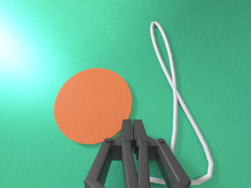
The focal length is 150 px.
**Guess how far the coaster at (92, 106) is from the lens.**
It's 18.1cm away.

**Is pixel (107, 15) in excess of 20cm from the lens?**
Yes

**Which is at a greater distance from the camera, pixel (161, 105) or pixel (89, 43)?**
Pixel (89, 43), by depth.

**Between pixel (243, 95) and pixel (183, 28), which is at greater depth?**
Farther: pixel (183, 28)

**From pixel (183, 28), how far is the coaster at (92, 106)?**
Looks like 17.2cm.

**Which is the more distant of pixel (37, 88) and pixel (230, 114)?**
I think pixel (37, 88).

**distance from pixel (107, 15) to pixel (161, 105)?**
Approximately 17.3cm.

